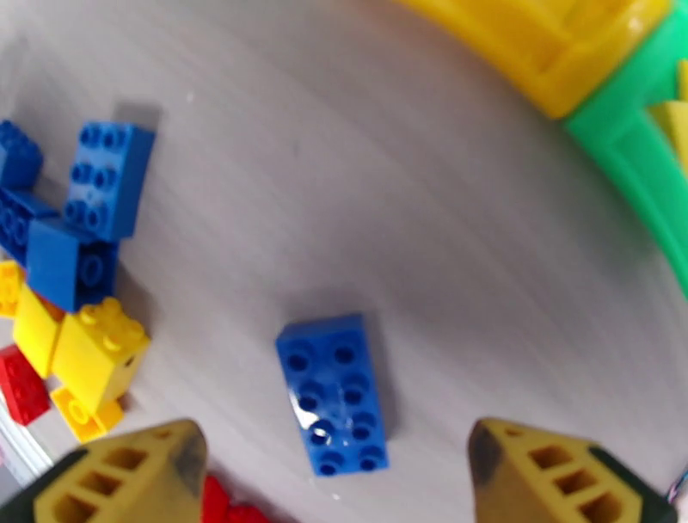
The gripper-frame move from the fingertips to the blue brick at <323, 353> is 0.8 cm to the left, 0.2 cm up and 3.7 cm forward.
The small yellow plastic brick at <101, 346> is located 10.4 cm from the end effector's fingertips.
